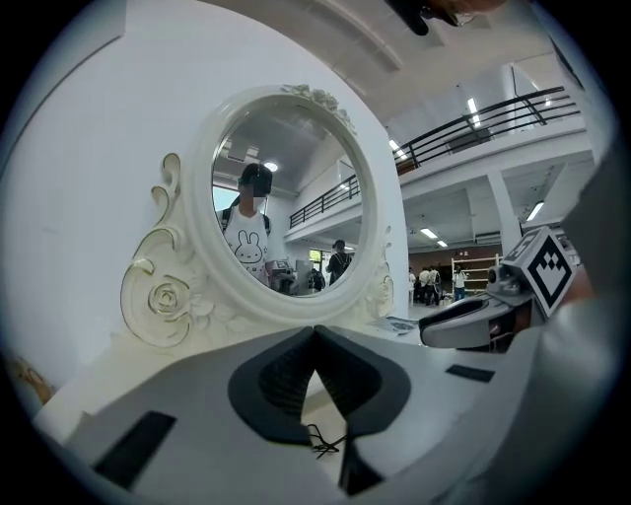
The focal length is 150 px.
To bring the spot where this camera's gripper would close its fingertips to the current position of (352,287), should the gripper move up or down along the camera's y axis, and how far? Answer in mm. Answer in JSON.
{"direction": "down", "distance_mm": 39}

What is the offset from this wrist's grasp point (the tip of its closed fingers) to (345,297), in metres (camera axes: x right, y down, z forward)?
(0.065, 0.057, 0.223)

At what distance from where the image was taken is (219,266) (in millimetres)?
199

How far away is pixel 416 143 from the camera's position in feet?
8.211

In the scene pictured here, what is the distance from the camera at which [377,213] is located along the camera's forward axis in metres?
0.450

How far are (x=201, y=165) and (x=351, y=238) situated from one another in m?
0.405

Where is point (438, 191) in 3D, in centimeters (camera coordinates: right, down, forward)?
(219.3, -103.3, 207.9)

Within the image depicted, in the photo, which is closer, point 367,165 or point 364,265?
point 364,265

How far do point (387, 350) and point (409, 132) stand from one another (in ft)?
19.595

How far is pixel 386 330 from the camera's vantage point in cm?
32.6

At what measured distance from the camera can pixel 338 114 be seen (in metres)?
0.404

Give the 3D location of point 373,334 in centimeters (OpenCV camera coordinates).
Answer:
(14.1, 20.4, 31.4)

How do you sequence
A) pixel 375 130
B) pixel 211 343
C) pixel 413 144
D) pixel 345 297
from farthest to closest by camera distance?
1. pixel 413 144
2. pixel 375 130
3. pixel 345 297
4. pixel 211 343

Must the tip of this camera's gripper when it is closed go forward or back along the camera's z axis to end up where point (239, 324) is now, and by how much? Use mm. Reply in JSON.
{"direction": "forward", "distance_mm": 106}

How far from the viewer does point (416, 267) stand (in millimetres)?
6099

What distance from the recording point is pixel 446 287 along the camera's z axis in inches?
211.37

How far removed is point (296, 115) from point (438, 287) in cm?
748.1

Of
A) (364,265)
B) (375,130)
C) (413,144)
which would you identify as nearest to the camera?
(364,265)

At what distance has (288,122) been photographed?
0.358 metres

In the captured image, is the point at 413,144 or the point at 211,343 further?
the point at 413,144

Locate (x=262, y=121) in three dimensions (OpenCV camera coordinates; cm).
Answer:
(-13.5, -33.7, 30.6)

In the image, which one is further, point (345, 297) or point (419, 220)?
point (419, 220)

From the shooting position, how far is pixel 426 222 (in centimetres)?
391.8

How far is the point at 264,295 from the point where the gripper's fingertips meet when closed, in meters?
0.153

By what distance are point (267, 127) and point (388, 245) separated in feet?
1.669

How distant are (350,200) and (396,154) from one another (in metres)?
3.574

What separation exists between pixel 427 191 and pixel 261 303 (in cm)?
304.8
